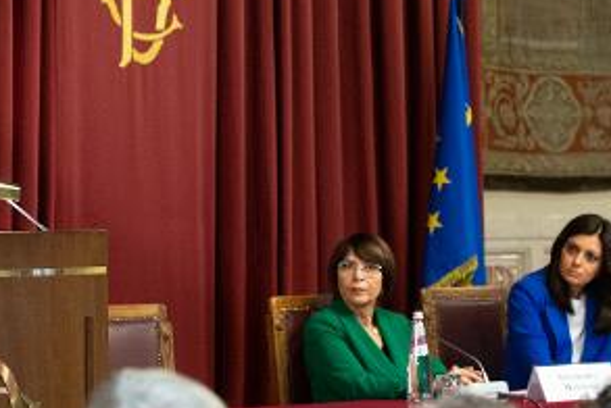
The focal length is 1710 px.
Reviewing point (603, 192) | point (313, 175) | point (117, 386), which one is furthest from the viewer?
point (603, 192)

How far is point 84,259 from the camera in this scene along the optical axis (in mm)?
3594

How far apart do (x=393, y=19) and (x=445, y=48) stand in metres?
0.29

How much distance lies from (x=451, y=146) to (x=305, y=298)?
137 centimetres

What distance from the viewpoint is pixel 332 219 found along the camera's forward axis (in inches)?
272

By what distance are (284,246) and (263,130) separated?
1.55 ft

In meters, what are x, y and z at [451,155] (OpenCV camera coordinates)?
(0.59, -0.20, 6.98)

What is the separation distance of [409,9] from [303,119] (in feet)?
2.53

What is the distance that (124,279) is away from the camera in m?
6.37

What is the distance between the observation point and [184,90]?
6515 millimetres

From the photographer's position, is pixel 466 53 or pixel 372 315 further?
pixel 466 53

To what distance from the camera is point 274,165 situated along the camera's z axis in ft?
22.1

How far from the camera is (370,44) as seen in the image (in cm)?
703

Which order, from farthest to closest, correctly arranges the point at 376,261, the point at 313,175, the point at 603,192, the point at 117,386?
the point at 603,192
the point at 313,175
the point at 376,261
the point at 117,386

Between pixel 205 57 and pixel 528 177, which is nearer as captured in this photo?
pixel 205 57

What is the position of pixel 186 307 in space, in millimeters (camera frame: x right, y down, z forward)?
(-451, 392, 6489)

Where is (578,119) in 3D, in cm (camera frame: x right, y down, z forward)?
(128, -40, 809)

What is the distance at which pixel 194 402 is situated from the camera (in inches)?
78.9

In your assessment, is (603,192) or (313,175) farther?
(603,192)

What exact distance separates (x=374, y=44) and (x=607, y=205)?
67.0 inches

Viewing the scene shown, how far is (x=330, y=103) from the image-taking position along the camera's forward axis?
695 cm

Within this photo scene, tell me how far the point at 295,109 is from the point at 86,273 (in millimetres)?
3353

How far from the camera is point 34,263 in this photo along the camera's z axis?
351 cm
